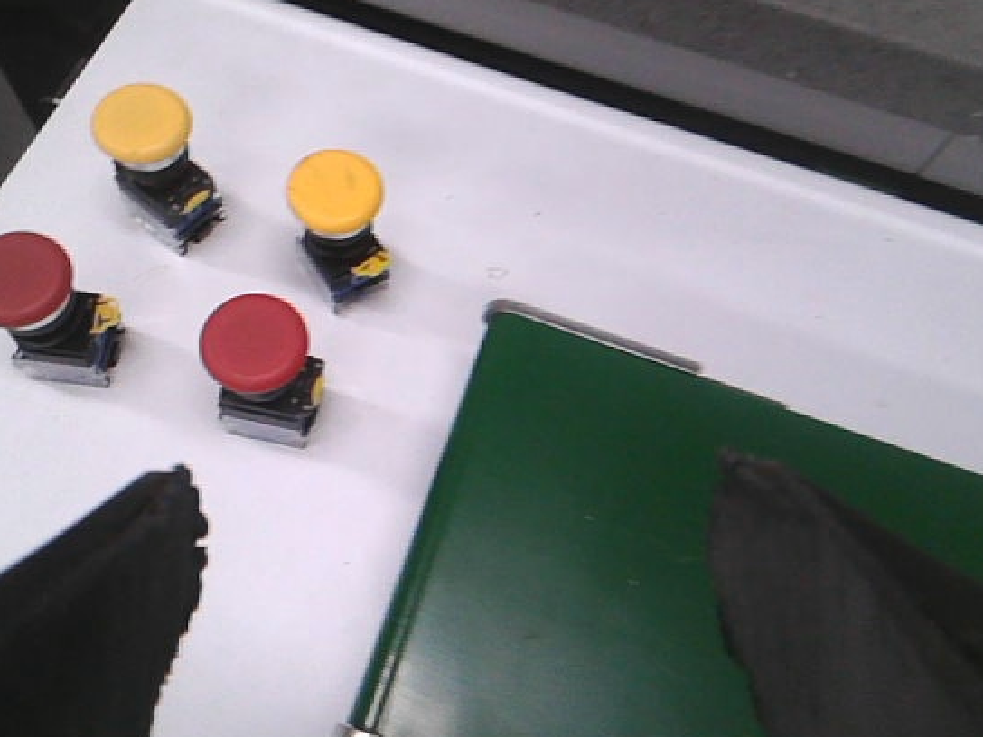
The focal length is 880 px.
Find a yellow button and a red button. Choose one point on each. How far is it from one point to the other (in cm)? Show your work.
Yellow button: pixel (335, 192), depth ≈ 34.0 cm
Red button: pixel (255, 340), depth ≈ 30.9 cm
Gap across the image ≈ 6.1 cm
Depth gap = 34.0 - 30.9 = 3.1 cm
Straight-line distance = √(gap across the image² + depth gap²) = √(6.1² + 3.1²) = 6.8 cm
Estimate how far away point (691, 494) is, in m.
0.305
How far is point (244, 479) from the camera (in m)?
0.361
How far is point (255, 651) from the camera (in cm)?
33.4
